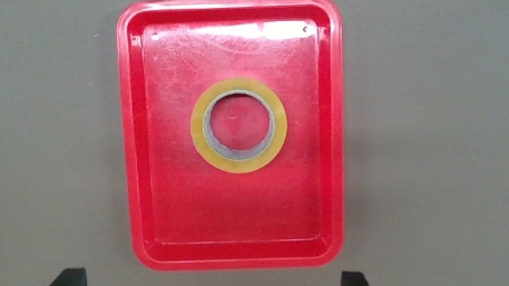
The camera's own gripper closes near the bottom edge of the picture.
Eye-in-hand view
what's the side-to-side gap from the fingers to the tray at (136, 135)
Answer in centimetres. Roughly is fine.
Around 12 centimetres to the left.

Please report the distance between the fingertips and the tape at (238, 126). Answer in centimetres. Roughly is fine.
It measures 39 centimetres.

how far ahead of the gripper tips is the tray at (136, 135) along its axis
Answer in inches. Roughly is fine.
The tray at (136, 135): 14 inches.

